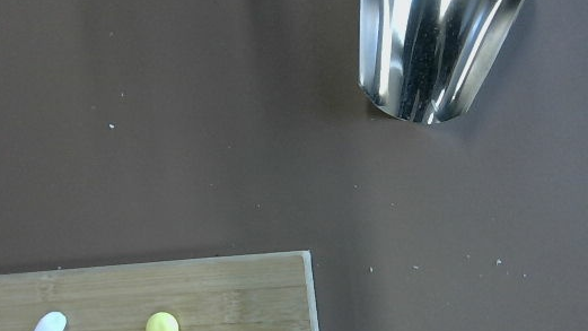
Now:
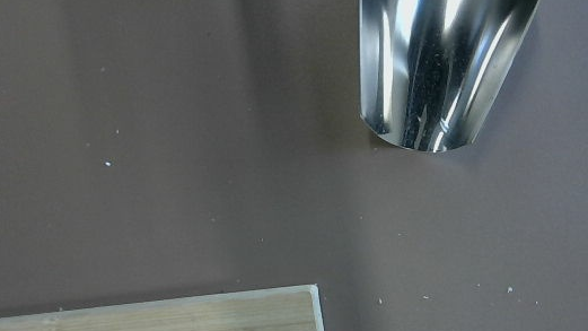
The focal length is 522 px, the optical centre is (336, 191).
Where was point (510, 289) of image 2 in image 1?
[499, 262]
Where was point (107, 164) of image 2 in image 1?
[111, 126]
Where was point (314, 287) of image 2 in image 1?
[307, 253]
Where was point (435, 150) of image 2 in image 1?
[429, 122]
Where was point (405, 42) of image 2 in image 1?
[404, 15]
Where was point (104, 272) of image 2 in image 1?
[103, 233]
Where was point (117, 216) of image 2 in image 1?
[119, 178]
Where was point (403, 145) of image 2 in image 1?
[399, 116]
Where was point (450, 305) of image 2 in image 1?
[440, 276]
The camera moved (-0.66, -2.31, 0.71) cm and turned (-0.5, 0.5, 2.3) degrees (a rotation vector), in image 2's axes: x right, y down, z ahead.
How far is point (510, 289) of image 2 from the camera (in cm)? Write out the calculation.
In image 1: (499, 262)
Lens distortion: small
With the camera's turn undone = (499, 262) rotated by (0.5, -0.5, -2.3) degrees = (496, 251)
Disparity in y = 251 - 289 = -38 px
Pixels from centre = 251 - 191 = 60 px
Depth = (focal length · move down - pixels from centre · move ahead) / disparity = (522 · (-2.31) - 60 · 0.71) / (-38) = (-1205.82 - 42.6) / (-38) = -1248.42 / (-38) = 32.9 cm
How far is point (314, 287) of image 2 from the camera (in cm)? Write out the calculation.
In image 1: (307, 253)
Lens distortion: small
With the camera's turn undone = (307, 253) rotated by (0.5, -0.5, -2.3) degrees = (305, 250)
Disparity in y = 250 - 287 = -37 px
Pixels from centre = 250 - 191 = 59 px
Depth = (focal length · move down - pixels from centre · move ahead) / disparity = (522 · (-2.31) - 59 · 0.71) / (-37) = (-1205.82 - 41.89) / (-37) = -1247.71 / (-37) = 33.7 cm
